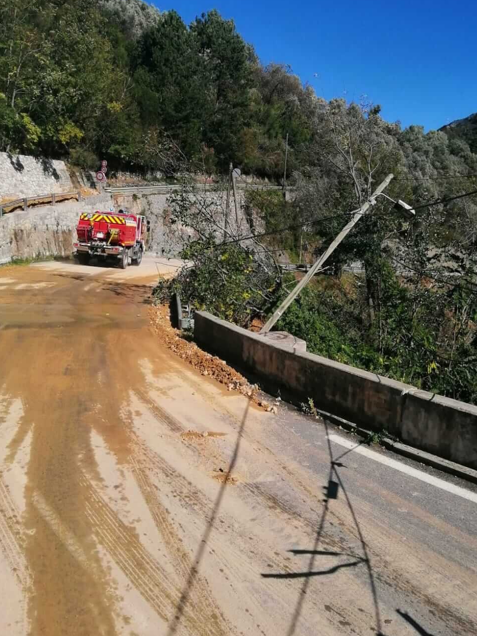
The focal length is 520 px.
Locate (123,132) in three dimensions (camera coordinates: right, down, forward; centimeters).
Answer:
(-1019, -1643, 4579)

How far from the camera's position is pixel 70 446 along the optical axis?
5641mm

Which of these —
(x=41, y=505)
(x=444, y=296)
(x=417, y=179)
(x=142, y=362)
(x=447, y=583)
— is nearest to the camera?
(x=447, y=583)

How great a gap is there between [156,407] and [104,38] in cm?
5038

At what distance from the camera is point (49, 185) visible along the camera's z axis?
1408 inches

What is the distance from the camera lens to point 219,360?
9420 mm

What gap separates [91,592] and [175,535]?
0.81 meters

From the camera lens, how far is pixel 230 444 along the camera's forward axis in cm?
591

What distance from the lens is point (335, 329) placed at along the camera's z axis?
1305 centimetres

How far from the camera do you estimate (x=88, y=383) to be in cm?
792

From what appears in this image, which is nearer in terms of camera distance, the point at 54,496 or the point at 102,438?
the point at 54,496

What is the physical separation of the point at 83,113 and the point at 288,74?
44.8m

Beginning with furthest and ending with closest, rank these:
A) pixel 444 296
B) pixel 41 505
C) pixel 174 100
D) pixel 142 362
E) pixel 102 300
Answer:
pixel 174 100 → pixel 102 300 → pixel 444 296 → pixel 142 362 → pixel 41 505

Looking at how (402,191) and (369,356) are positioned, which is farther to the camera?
(402,191)

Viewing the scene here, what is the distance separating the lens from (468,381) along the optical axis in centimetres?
888

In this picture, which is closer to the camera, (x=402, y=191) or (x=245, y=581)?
(x=245, y=581)

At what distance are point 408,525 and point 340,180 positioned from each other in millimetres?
36225

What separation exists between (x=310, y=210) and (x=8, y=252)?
2746 cm

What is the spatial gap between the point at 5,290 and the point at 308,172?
1626 inches

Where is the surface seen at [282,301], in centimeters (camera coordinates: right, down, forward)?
(111, -41, 1303)

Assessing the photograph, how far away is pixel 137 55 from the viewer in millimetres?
56817

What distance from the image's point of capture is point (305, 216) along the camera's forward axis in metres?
45.2

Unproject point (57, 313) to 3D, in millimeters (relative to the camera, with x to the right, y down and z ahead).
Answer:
(-4562, -132, 13314)
